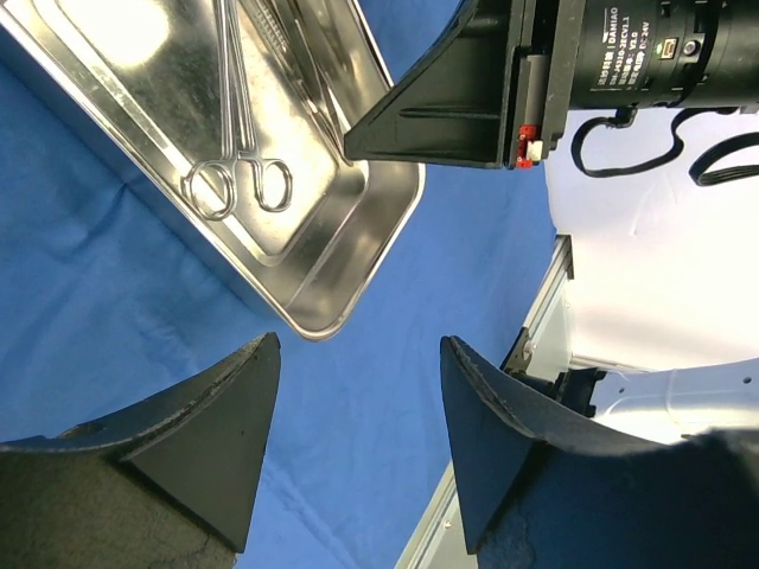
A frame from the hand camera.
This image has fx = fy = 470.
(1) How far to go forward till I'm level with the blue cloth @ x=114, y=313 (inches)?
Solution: Approx. 1.8 in.
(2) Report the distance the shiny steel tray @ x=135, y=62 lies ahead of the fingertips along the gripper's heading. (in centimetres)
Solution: 13.0 cm in the pointing direction.
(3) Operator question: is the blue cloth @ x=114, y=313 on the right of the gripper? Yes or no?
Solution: No.
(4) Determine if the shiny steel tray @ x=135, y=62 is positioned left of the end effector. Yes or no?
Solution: Yes.
